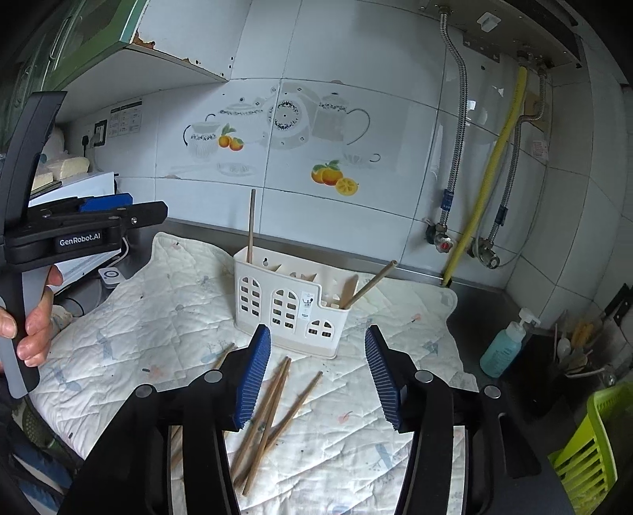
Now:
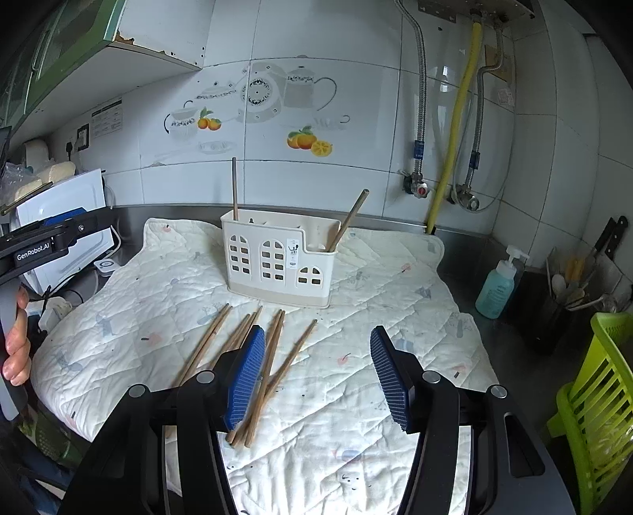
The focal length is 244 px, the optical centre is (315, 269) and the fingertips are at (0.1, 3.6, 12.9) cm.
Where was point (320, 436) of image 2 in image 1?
[314, 491]
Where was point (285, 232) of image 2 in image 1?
[301, 284]
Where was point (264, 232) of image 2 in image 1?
[278, 281]
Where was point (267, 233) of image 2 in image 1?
[282, 282]
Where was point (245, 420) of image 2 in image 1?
[245, 467]
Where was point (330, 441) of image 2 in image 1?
[323, 497]
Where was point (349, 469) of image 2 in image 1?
out of view
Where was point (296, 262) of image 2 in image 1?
[309, 314]
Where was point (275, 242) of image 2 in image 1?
[289, 292]
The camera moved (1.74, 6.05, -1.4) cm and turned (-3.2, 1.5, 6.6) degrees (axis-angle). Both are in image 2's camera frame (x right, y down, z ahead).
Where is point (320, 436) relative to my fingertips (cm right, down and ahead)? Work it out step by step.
Match in image 1: (314, 491)
Lens distortion: too large to triangulate
Depth ≈ 22.2 cm
Right of the camera ≈ 0.5 cm
Down from the camera ≈ 18.3 cm
Offset = (right, down, depth) - fingertips = (0.5, 18.3, 22.2) - (0.1, 3.6, 12.9) = (0.4, 14.7, 9.3) cm
Between the fingers? no
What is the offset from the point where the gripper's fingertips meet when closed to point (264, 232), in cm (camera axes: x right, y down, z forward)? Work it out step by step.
Match in image 1: (278, 281)
Lens distortion: small
Without the rotation = (278, 281) rotated by (3.2, -1.5, -6.6) degrees = (272, 272)
Shift in y = 272 - 232 = 40 px
Pixels from centre = 272 - 269 = 3 px
Depth = (focal length × move down - pixels from centre × move ahead) / shift = (244 × 6.05 - 3 × (-1.4)) / 40 = (1476.2 - (-4.2)) / 40 = 1480.4 / 40 = 37.0 cm
Right of the camera ≈ -8.0 cm
Down from the camera ≈ -5.7 cm
Offset = (right, down, depth) - fingertips = (-8.0, -5.7, 37.0) - (0.1, 3.6, 12.9) = (-8.1, -9.3, 24.1) cm
Between the fingers? no
